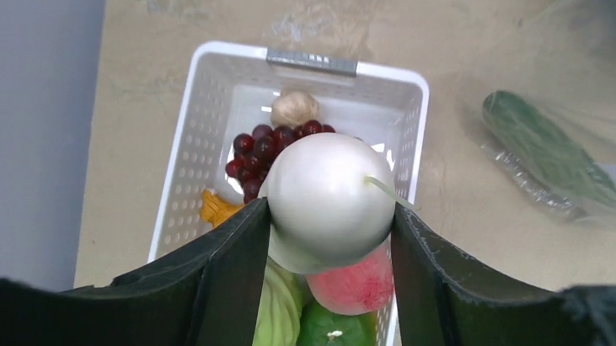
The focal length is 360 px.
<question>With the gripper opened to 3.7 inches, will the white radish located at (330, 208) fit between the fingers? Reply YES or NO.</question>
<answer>YES.</answer>
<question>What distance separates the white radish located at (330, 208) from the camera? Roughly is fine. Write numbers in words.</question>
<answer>Five inches.</answer>
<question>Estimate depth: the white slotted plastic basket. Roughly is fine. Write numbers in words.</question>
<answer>Fourteen inches.</answer>
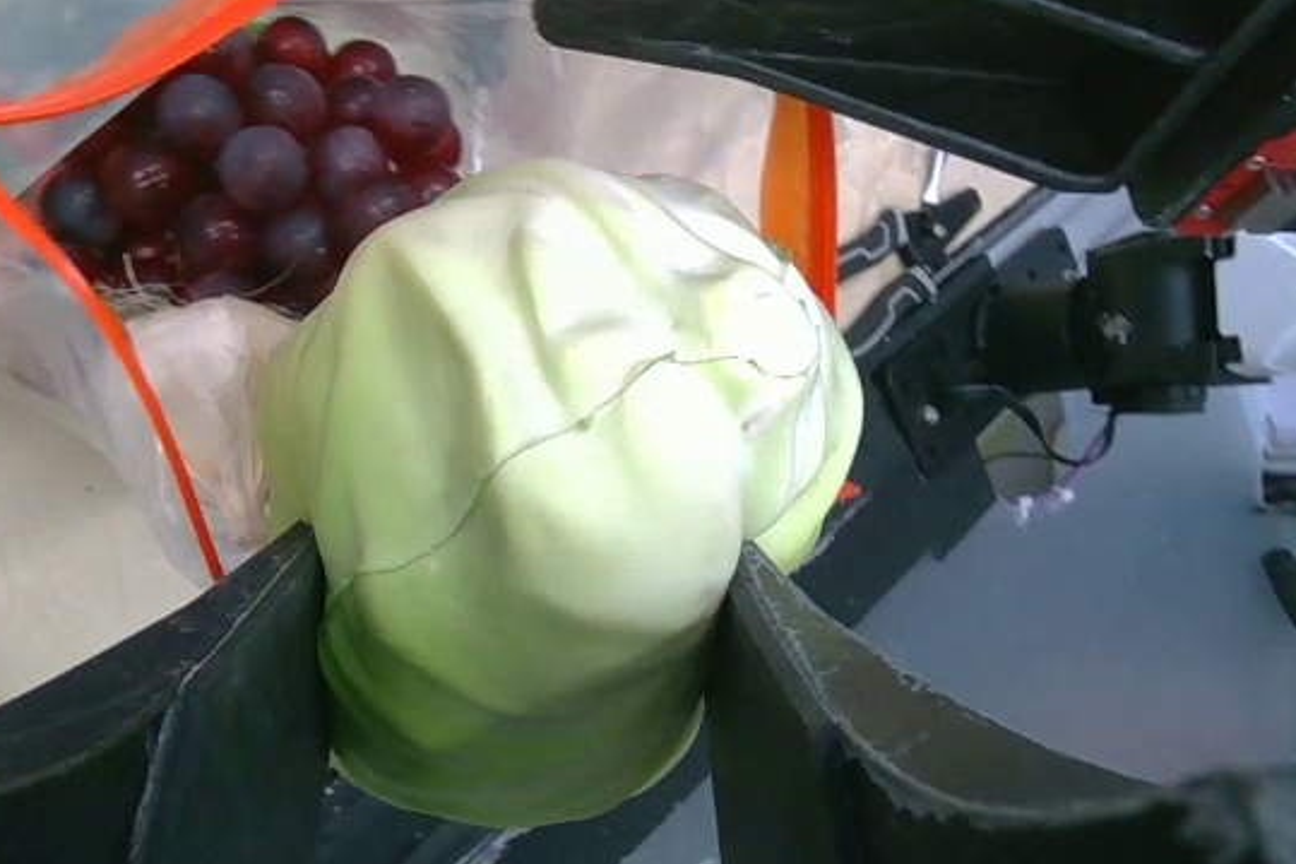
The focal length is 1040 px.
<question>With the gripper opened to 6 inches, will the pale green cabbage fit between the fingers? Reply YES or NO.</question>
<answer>YES.</answer>
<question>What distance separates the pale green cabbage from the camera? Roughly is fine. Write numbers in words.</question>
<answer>Five inches.</answer>
